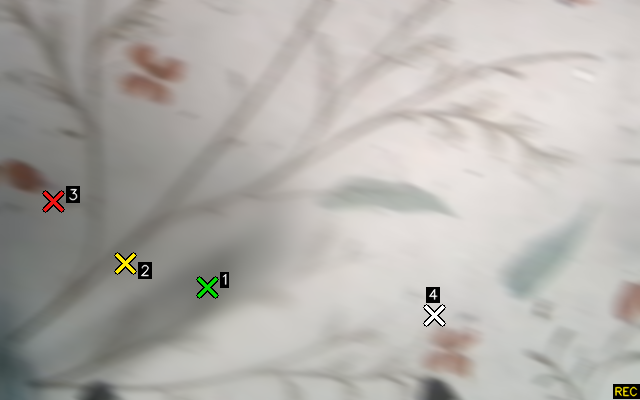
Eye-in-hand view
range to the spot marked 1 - 0.126 m
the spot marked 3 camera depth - 0.108 m
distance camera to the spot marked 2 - 0.118 m
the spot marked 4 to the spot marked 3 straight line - 0.097 m
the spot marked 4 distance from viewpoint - 0.147 m
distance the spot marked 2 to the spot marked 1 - 0.020 m
